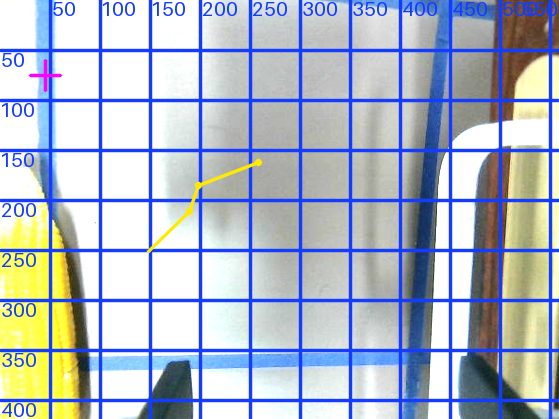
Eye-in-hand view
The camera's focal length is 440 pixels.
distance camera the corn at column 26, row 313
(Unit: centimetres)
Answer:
23.0 cm from the camera.
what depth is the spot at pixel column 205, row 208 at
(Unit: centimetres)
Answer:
Somewhere near 28.0 cm.
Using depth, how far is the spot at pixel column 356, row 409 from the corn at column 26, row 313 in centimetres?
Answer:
Best guess: 22.4 cm.
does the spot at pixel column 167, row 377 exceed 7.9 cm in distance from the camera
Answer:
yes
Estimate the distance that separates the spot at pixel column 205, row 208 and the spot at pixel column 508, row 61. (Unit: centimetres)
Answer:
Looks like 18.4 cm.
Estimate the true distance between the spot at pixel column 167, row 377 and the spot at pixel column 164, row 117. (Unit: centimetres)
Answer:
That's roughly 17.8 cm.
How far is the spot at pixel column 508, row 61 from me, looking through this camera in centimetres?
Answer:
Somewhere near 17.8 cm.
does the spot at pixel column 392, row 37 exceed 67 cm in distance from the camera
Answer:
no
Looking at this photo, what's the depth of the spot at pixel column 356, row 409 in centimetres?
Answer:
Roughly 31.4 cm.
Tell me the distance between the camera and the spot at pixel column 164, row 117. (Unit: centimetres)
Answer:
Its depth is about 26.9 cm.
